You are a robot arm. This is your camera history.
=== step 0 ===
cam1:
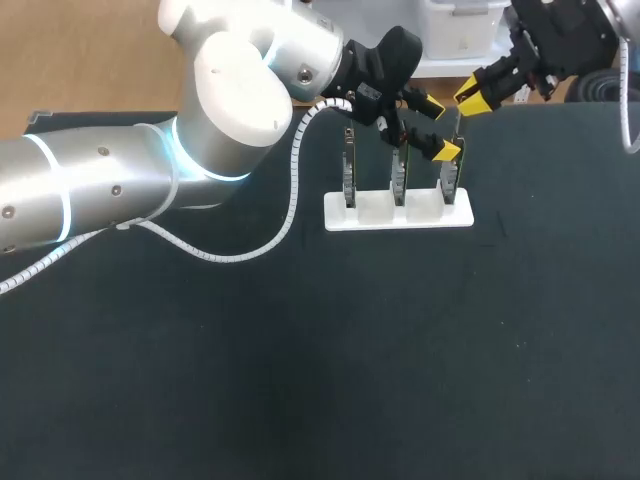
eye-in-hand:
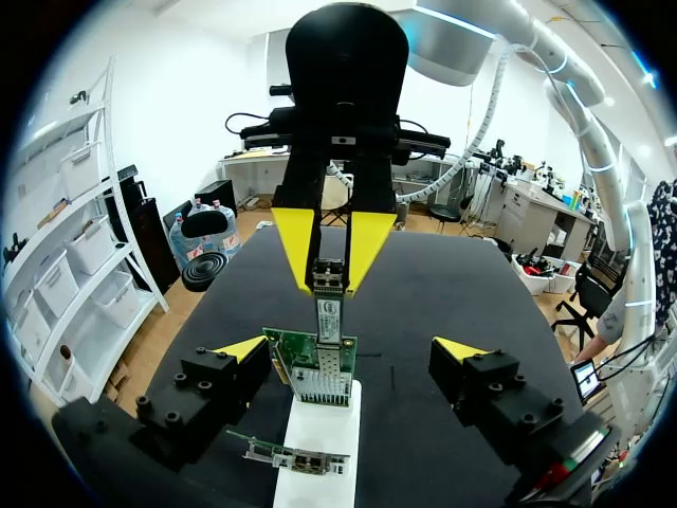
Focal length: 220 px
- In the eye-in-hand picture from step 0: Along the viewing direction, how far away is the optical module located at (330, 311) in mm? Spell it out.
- one hundred eleven millimetres
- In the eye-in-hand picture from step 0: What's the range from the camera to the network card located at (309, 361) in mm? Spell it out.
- one hundred fifty-four millimetres
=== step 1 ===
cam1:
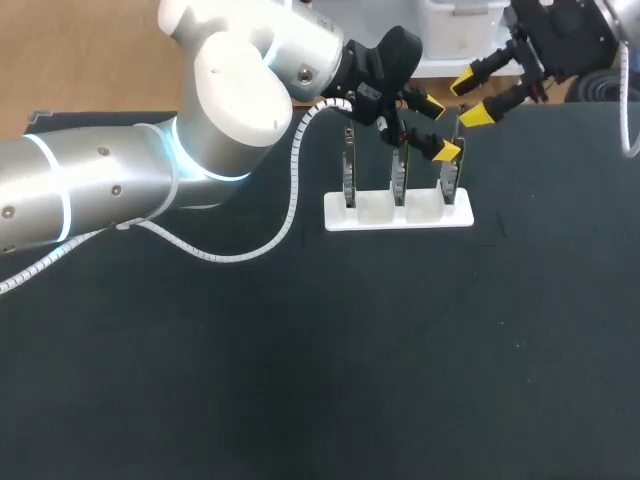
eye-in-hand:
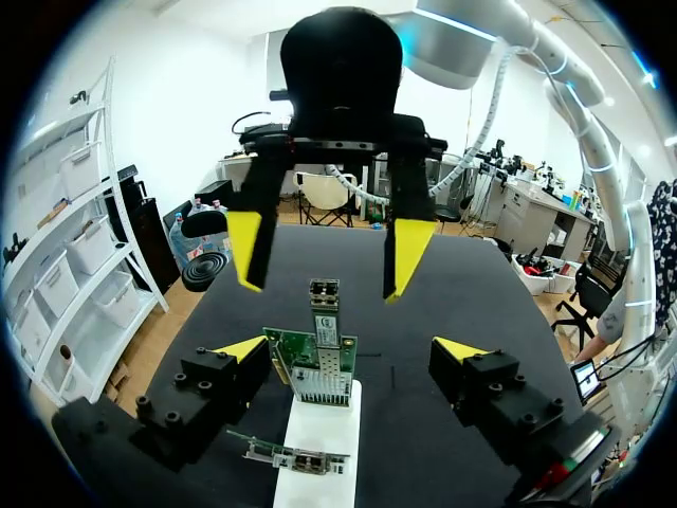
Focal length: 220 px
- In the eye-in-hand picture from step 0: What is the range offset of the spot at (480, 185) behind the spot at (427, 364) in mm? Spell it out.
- one thousand nine hundred five millimetres
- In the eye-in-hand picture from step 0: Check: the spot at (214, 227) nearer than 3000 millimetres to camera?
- yes
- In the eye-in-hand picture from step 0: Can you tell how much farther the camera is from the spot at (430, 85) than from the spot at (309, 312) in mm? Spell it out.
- one thousand six hundred sixty-six millimetres
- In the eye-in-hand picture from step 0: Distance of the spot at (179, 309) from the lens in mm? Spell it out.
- one thousand two hundred thirty-one millimetres
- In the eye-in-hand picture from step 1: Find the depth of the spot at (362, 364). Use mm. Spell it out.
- two hundred seventy-two millimetres
